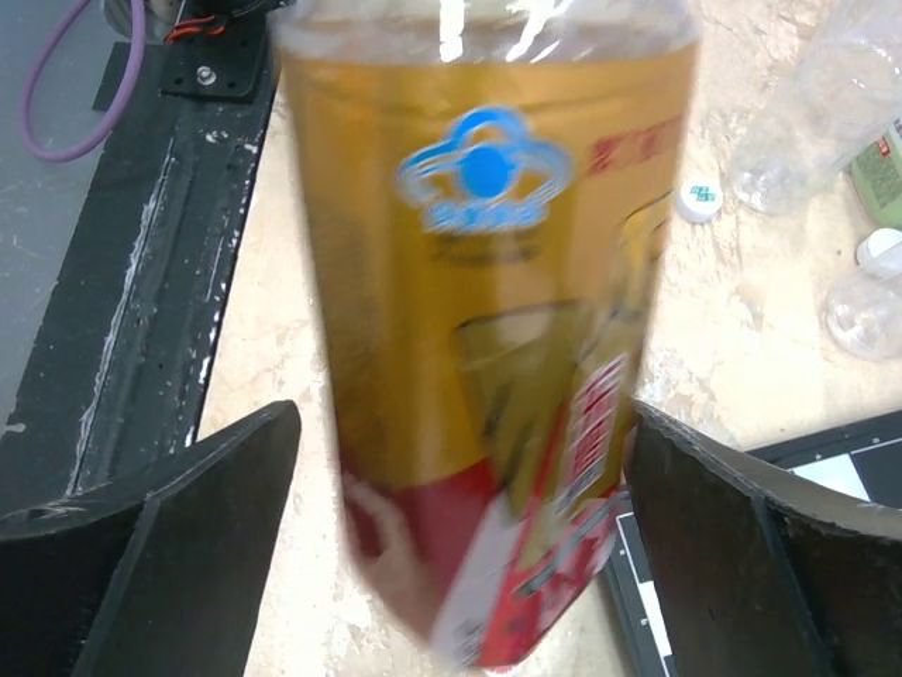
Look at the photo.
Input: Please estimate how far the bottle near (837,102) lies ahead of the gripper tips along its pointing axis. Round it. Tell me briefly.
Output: 21 cm more.
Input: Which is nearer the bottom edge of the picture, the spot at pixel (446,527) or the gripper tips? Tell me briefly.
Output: The spot at pixel (446,527) is closer to the bottom edge than the gripper tips.
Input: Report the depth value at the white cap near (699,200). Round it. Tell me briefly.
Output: About 38 cm from the camera.
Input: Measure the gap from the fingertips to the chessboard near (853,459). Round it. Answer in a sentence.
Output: It's 28 cm.
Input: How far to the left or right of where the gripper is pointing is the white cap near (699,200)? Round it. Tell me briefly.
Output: For the white cap near (699,200): 16 cm to the right.
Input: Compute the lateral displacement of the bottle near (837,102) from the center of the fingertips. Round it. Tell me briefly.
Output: Something like 20 cm to the right.
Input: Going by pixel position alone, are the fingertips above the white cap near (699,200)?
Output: No.
